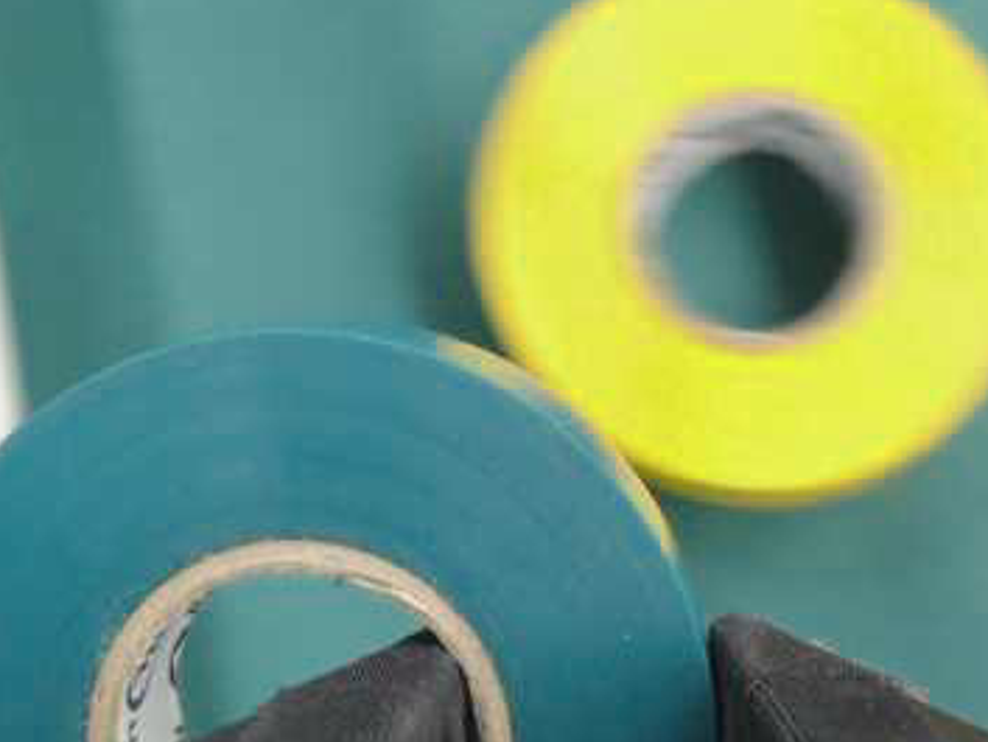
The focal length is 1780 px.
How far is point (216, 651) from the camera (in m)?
0.258
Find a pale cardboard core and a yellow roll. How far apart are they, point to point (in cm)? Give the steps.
Pale cardboard core: pixel (132, 732), depth ≈ 14.5 cm
Yellow roll: pixel (703, 60), depth ≈ 24.3 cm
Offset across the image ≈ 10.1 cm
Depth offset = 24.3 - 14.5 = 9.8 cm
Total distance = √(offset across the image² + depth offset²) = √(10.1² + 9.8²) = 14.1 cm
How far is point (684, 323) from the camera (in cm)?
24.0
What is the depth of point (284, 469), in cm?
13.8
